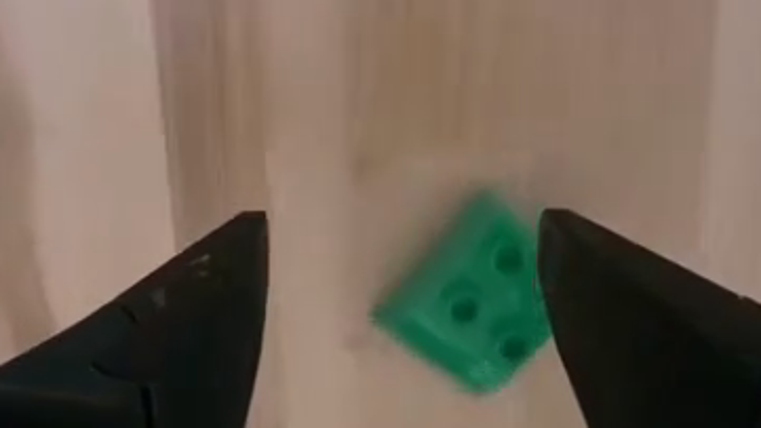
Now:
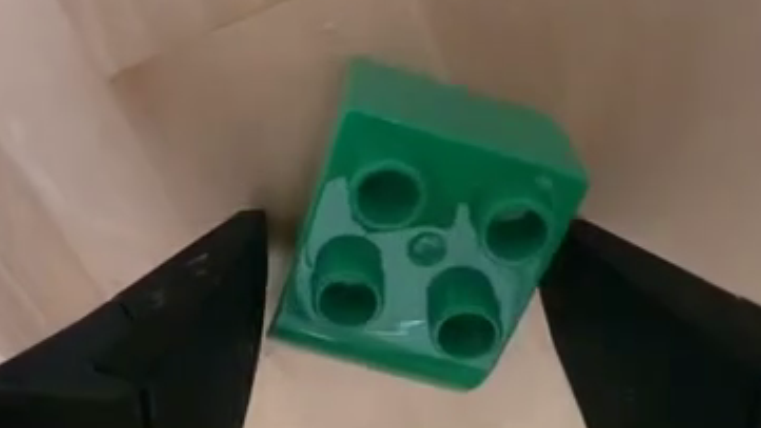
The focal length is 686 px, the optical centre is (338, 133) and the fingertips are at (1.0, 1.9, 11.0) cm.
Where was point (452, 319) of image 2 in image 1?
[505, 341]
